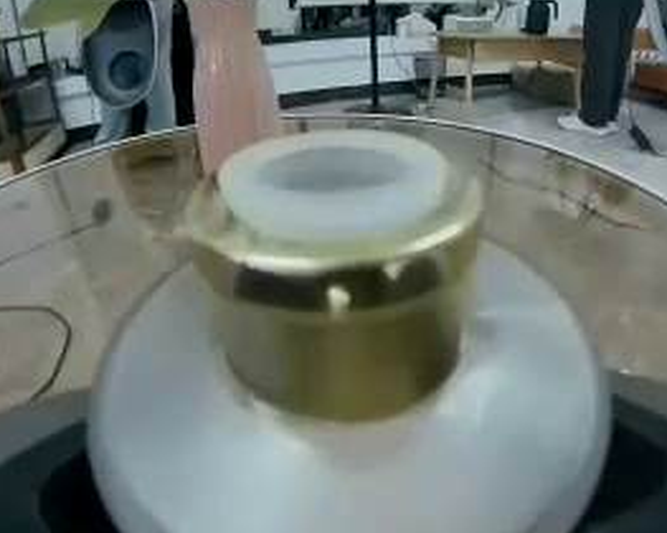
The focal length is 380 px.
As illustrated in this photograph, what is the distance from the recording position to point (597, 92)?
1.47m

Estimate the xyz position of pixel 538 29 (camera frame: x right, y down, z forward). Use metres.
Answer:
(1.127, -1.264, 1.648)

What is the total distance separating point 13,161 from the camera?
51.81 inches

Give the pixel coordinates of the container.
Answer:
(333, 303)

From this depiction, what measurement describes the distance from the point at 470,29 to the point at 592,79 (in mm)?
688

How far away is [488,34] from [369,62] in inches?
33.64

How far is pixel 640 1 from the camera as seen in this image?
117.9cm

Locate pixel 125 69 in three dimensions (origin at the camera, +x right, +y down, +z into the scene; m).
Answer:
(-0.846, -0.746, 1.293)

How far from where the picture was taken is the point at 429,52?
223.8cm

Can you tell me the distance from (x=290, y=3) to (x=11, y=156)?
69.23 inches

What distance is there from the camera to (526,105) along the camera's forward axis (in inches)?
79.45

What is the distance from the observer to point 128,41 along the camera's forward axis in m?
1.24

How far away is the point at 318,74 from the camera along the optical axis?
2.14m

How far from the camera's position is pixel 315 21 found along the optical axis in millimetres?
2159

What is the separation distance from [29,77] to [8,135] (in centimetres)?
49.2
